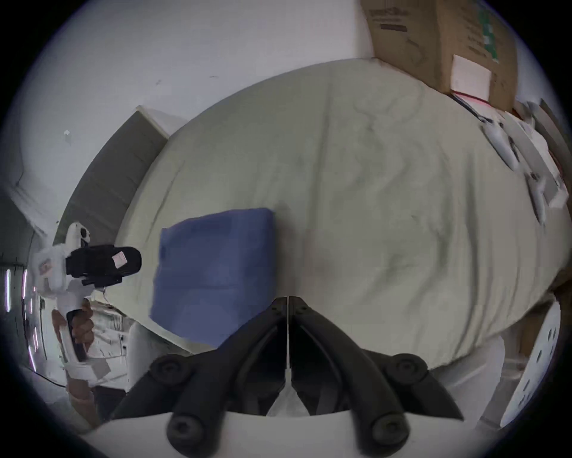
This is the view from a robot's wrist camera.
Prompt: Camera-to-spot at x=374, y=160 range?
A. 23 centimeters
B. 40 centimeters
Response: A.

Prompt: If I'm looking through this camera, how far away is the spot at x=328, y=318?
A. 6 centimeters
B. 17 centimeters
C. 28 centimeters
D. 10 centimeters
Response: B.

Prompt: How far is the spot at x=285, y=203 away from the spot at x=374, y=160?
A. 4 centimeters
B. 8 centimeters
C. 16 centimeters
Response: C.

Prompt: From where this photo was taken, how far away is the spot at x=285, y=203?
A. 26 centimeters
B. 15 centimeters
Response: A.

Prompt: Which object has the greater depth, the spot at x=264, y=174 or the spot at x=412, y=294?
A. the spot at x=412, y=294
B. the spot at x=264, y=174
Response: B.

